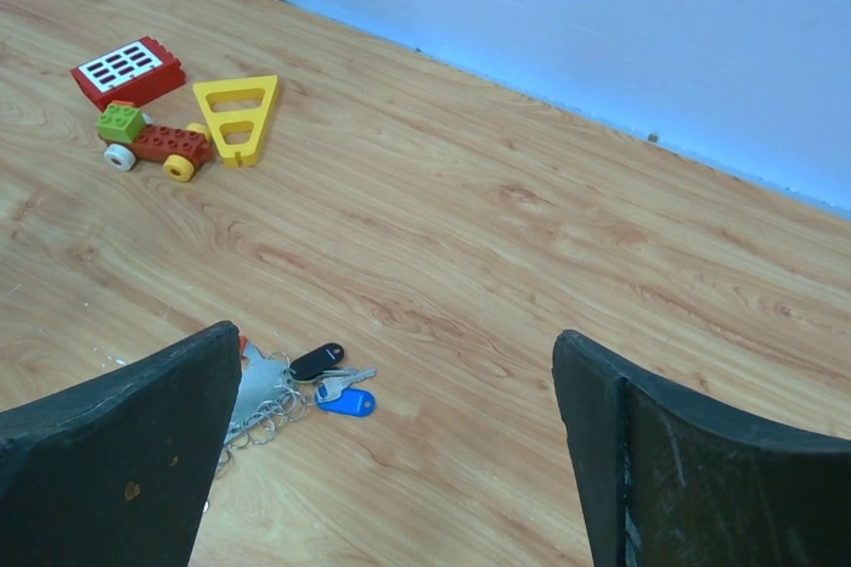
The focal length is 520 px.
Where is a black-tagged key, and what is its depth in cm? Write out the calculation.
Position in the image: (323, 357)
Opposite edges: (293, 375), (343, 350)
Size in pixels = sqrt((343 - 293)^2 + (375 - 350)^2) = 56 px
Physical size: about 4.6 cm
Distance from the camera = focal length * physical size / size in pixels = 520 * 4.6 / 56 = 42.7 cm
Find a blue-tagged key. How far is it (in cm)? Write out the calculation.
Position in the image: (355, 403)
Opposite edges: (316, 402), (375, 402)
Size in pixels = 375 - 316 = 59 px
Physical size: about 4.7 cm
Distance from the camera = focal length * physical size / size in pixels = 520 * 4.7 / 59 = 41.4 cm
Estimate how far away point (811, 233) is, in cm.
54.3
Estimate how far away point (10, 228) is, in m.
0.498
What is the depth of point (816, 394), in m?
0.449
